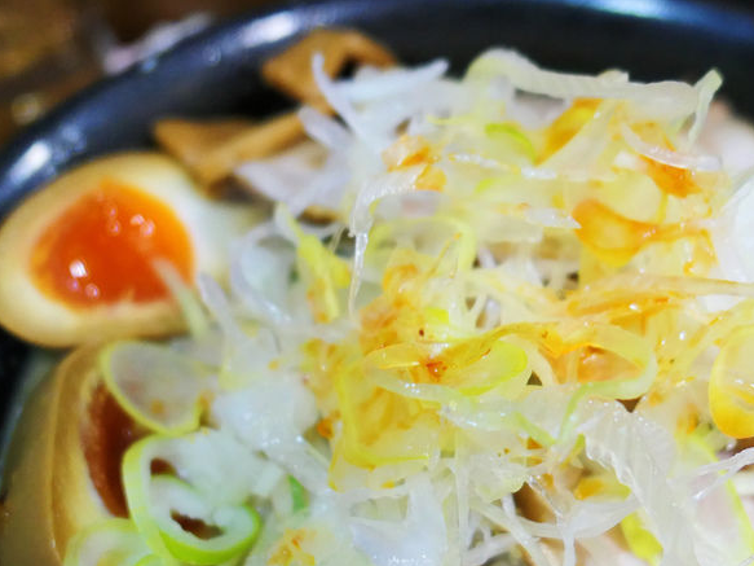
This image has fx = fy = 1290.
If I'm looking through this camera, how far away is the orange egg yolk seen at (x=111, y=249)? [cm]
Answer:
~24.0 cm.
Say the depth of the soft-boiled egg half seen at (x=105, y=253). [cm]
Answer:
~23.9 cm.
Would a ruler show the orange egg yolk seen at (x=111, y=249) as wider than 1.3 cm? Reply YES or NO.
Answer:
YES.
